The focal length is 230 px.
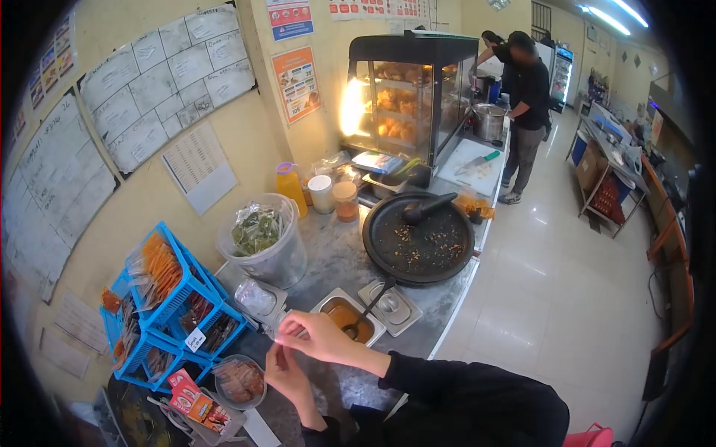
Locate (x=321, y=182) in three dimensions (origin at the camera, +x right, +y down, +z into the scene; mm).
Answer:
(-117, -146, 852)

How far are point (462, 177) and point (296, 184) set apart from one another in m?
0.742

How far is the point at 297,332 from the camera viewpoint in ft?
1.218

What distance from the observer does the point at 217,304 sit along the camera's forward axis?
47.8 centimetres

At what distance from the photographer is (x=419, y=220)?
803mm

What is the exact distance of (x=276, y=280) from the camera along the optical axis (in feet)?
2.240

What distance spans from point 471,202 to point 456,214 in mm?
104

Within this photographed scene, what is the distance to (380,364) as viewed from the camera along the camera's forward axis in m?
0.315

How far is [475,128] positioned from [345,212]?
1102mm

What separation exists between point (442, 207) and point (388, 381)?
2.121 feet

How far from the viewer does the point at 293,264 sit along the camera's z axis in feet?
2.202

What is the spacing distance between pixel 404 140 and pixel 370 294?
0.622 meters

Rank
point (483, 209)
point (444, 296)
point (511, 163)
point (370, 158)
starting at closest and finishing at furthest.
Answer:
point (444, 296)
point (483, 209)
point (370, 158)
point (511, 163)

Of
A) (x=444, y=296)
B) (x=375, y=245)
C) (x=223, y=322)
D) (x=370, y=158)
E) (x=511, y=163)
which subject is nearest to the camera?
(x=223, y=322)

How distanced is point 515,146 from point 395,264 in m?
1.759

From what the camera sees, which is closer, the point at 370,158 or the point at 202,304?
the point at 202,304

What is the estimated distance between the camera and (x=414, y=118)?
31.93 inches

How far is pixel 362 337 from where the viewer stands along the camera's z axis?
0.557m

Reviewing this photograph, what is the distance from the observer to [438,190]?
96.3 centimetres

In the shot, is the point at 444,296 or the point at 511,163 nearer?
the point at 444,296

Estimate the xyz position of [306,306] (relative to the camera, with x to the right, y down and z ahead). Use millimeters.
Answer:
(-145, 265, 674)

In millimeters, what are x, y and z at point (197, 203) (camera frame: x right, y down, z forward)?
(-570, -68, 702)
